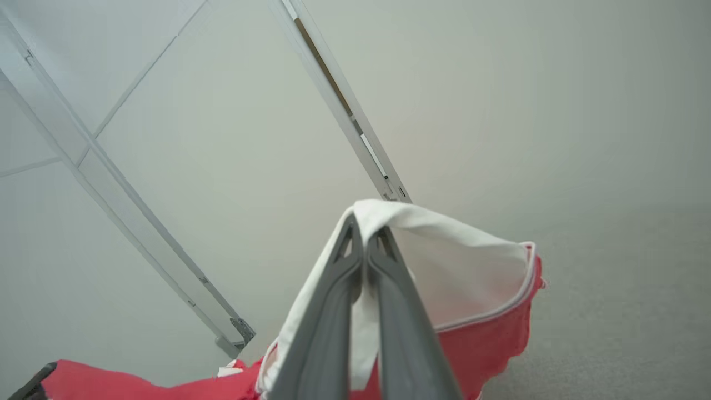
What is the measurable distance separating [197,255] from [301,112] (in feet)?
2.786

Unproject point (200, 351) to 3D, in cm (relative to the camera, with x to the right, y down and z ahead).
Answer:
(-69.3, 69.0, 122.0)

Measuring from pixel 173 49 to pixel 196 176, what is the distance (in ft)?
1.465

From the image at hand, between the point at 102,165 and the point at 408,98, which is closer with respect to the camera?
the point at 408,98

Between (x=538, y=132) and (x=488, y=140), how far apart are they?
0.387ft

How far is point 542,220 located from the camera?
76.9 centimetres

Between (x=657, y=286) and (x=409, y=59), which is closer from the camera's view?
(x=657, y=286)

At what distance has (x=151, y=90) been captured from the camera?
98.4 centimetres

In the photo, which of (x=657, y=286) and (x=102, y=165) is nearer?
(x=657, y=286)

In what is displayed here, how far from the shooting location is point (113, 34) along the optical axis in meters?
0.939

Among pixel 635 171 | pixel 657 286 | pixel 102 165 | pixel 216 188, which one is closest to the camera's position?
pixel 657 286

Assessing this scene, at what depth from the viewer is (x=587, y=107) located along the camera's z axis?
25.11 inches

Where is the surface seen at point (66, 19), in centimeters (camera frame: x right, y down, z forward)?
(-105.6, -66.1, 93.7)

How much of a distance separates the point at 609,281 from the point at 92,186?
1746mm

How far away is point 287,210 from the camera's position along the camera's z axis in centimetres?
100.0

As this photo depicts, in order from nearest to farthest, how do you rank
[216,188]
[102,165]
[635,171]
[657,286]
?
[657,286] < [635,171] < [216,188] < [102,165]

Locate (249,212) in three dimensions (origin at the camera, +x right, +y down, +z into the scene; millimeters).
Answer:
(-401, 52, 1054)

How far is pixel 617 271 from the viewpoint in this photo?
381 mm

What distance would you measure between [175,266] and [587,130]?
162.3 cm

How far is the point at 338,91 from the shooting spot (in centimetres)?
79.4

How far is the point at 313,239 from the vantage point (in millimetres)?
1017

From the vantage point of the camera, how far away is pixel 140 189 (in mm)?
1188

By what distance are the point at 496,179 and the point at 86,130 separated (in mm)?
1621
